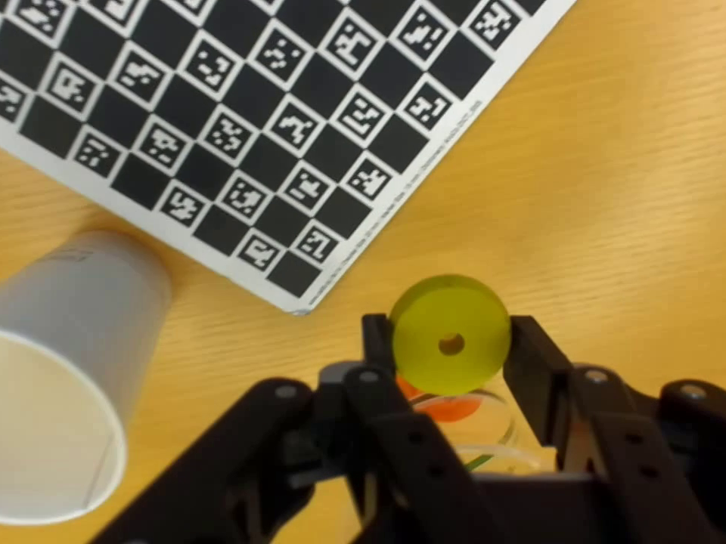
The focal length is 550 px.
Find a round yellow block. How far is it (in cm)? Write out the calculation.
Position in the image: (448, 333)
Opposite edges: (443, 274), (459, 394)
Span in the image = sqrt((459 - 443)**2 + (394 - 274)**2) = 121 px
True span ~ 3.7 cm
Depth = focal length * true span / span in the image = 550 * 3.7 / 121 = 16.8 cm
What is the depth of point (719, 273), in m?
0.28
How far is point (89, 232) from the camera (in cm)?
26.6
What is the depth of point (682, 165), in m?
0.25
